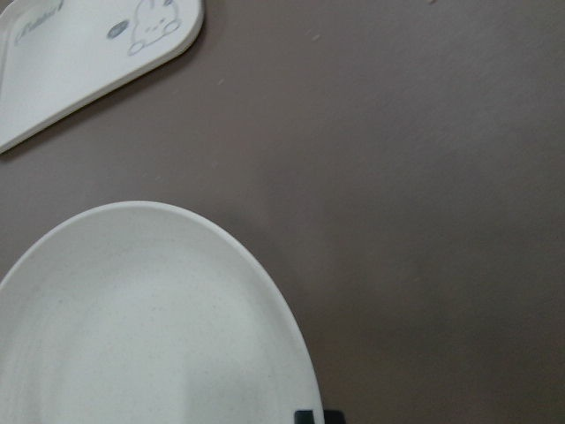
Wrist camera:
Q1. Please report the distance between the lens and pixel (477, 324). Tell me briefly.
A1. Close to 186 mm.

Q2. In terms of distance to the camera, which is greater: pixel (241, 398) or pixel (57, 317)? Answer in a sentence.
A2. That would be pixel (57, 317).

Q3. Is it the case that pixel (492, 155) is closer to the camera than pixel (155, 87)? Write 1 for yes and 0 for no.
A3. 1

